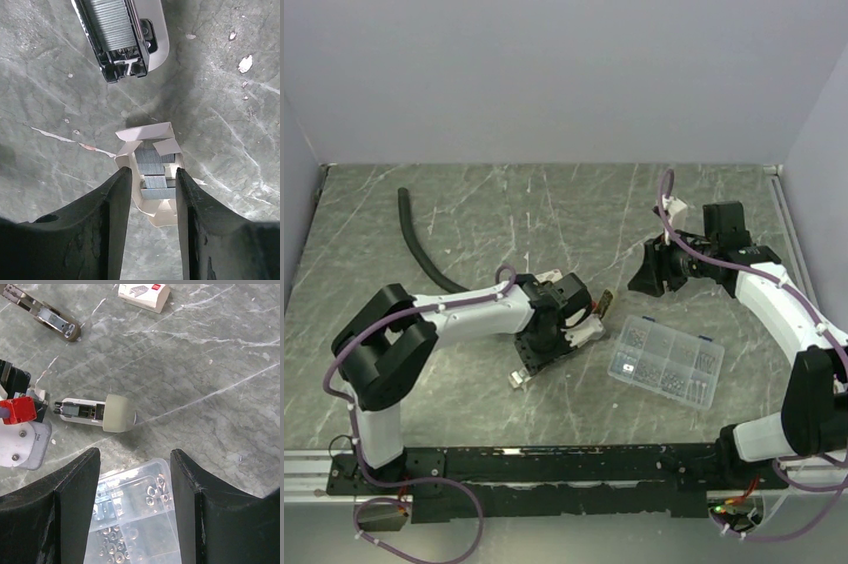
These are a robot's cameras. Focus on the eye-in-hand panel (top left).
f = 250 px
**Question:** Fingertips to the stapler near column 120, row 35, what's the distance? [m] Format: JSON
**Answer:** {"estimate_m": 0.087}

